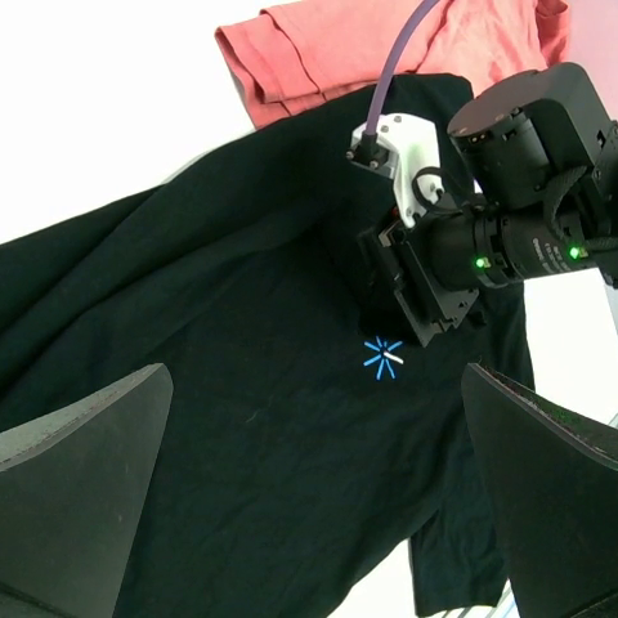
Estimate the left/right move needed to align the gripper with the black cloth near x=300, y=464.
Looks like 1.4 centimeters left.
find the forward offset of the black cloth near x=300, y=464 from the fingertips along the gripper's axis
9.0 centimeters more.
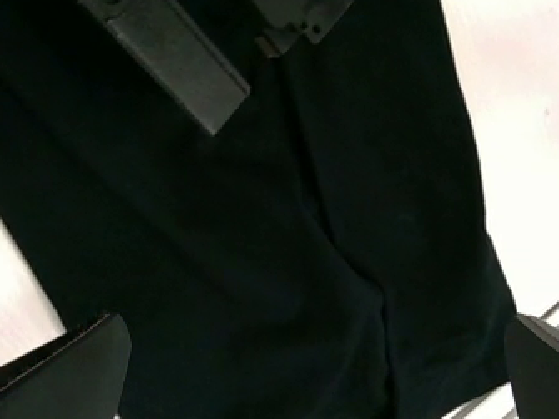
Estimate the left/right move needed to align the gripper with the black cloth near x=296, y=266.
Looks like 1.1 centimeters left.
find the forward offset of the black cloth near x=296, y=266 from the fingertips along the gripper's axis
12.4 centimeters more.
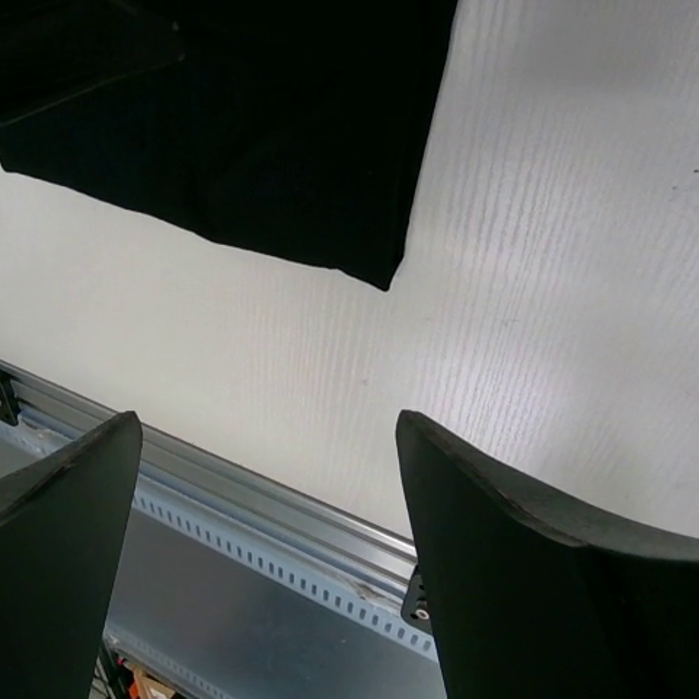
Estimate the left/right move needed to align the gripper with the black cloth near x=274, y=144.
Looks like 0.3 centimeters right.
find the forward offset of the black cloth near x=274, y=144 from the fingertips along the gripper's axis
15.4 centimeters more.
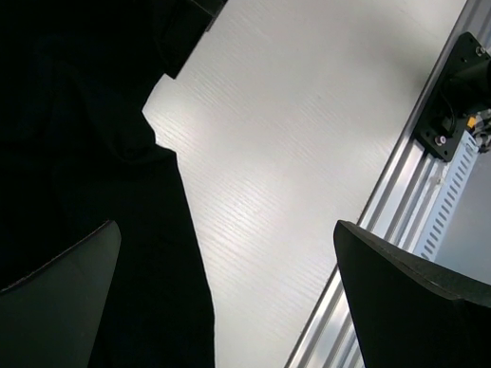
Estimate the left/right move needed to align the gripper with the black cloth near x=42, y=63.
Looks like 15.6 centimeters left.
find the forward offset of the black cloth near x=42, y=63 from the fingertips along the gripper's axis
19.7 centimeters more.
